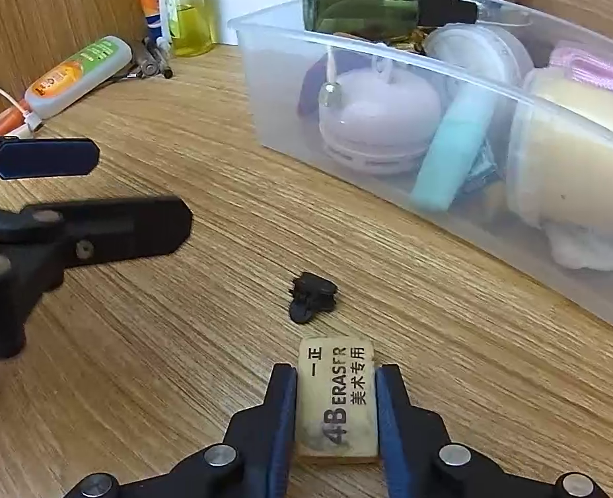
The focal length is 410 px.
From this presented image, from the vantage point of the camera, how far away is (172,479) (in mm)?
65

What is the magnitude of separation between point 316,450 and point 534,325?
0.095m

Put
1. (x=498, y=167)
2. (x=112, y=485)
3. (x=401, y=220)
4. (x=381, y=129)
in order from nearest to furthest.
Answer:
(x=112, y=485) < (x=498, y=167) < (x=381, y=129) < (x=401, y=220)

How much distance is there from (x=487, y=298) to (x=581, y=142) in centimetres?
7.2

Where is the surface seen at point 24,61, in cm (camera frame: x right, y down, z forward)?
(-27.5, -18.6, 29.6)

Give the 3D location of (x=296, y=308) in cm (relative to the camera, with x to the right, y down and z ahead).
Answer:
(-0.4, 2.1, 14.7)

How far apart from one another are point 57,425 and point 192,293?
7.6 cm

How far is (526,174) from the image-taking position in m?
0.123

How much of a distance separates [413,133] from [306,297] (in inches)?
2.91

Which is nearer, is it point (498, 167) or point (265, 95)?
point (498, 167)

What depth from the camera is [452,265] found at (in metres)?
0.160

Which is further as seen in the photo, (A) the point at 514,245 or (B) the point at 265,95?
(B) the point at 265,95

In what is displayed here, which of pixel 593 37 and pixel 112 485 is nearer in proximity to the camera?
pixel 112 485

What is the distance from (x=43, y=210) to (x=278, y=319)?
0.090m

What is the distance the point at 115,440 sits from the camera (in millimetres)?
117

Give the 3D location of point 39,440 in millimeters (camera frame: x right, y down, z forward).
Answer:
(-101, 68, 116)

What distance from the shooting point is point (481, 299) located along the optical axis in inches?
5.79

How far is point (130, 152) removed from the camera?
238mm

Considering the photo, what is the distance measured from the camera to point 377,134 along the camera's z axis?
16.2 cm

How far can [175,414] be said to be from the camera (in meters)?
0.124

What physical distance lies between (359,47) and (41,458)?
19.0cm

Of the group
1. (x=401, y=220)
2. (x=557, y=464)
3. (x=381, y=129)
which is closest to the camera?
(x=557, y=464)

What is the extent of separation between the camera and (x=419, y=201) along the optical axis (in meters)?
0.171
